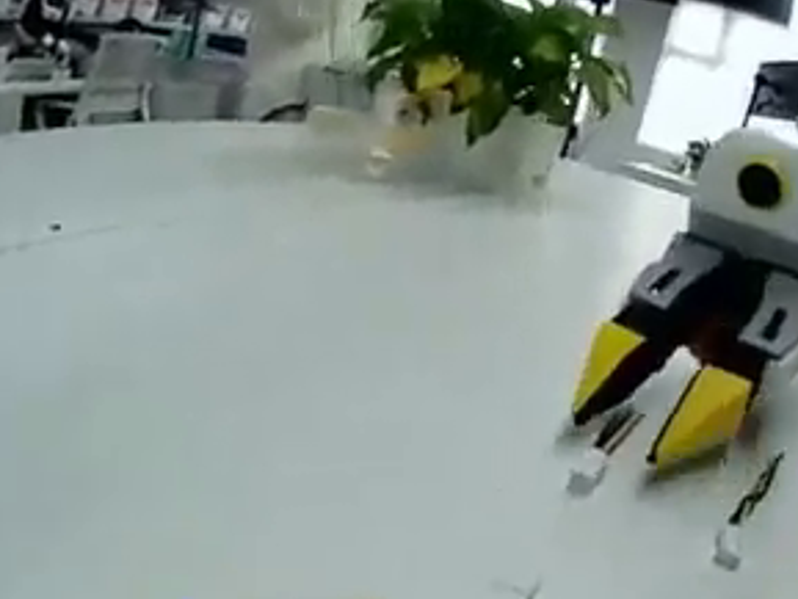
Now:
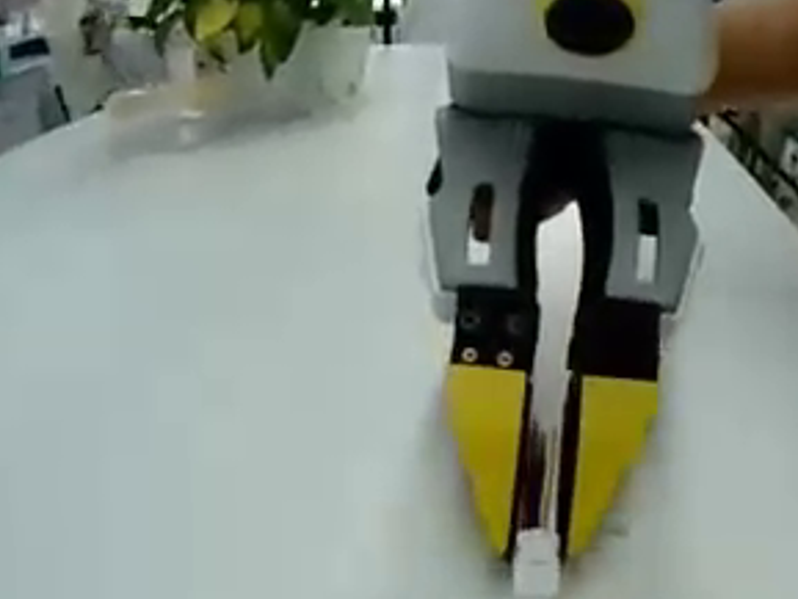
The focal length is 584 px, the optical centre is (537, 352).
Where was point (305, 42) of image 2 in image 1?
[508, 124]
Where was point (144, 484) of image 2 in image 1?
[309, 405]
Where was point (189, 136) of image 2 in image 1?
[374, 171]
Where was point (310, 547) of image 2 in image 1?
[458, 498]
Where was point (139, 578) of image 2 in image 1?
[286, 468]
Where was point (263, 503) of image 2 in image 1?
[422, 454]
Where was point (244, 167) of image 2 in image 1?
[429, 213]
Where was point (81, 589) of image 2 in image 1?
[221, 456]
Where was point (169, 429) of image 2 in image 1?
[342, 374]
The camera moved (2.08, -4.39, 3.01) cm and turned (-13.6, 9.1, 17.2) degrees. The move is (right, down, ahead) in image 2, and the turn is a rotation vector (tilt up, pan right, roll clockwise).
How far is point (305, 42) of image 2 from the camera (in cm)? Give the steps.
Match in image 1: (508, 124)
Lens distortion: too large to triangulate
Estimated depth ≈ 58.1 cm
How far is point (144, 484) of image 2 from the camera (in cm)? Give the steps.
Match in image 1: (309, 405)
Lens distortion: too large to triangulate
Estimated depth ≈ 16.6 cm
